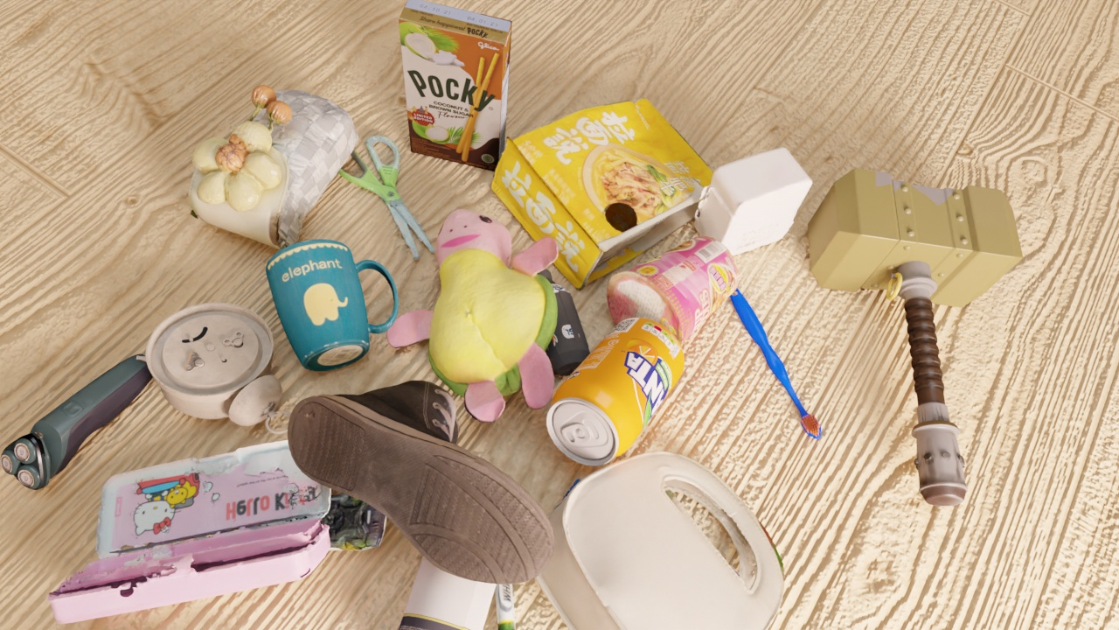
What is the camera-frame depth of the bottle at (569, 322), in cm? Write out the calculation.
Opposite edges: (543, 270), (573, 370)
Actual size across the line of sight ≈ 10.3 cm
Apparent size = sqrt((573 - 543)^2 + (370 - 270)^2) = 104 px
Focal length ≈ 800 px
Distance from the camera = focal length * actual size / apparent size = 800 * 10.3 / 104 = 79.2 cm
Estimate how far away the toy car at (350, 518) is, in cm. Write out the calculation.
Opposite edges: (322, 521), (386, 521)
Actual size across the line of sight ≈ 5.4 cm
Apparent size = 386 - 322 = 64 px
Distance from the camera = focal length * actual size / apparent size = 800 * 5.4 / 64 = 67.5 cm
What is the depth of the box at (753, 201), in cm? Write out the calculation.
Opposite edges: (785, 148), (731, 254)
Actual size across the line of sight ≈ 12.6 cm
Apparent size = sqrt((785 - 731)^2 + (254 - 148)^2) = 119 px
Distance from the camera = focal length * actual size / apparent size = 800 * 12.6 / 119 = 84.7 cm
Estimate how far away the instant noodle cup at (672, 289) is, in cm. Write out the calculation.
Opposite edges: (613, 322), (736, 266)
Actual size across the line of sight ≈ 13.4 cm
Apparent size = sqrt((736 - 613)^2 + (322 - 266)^2) = 135 px
Distance from the camera = focal length * actual size / apparent size = 800 * 13.4 / 135 = 79.4 cm
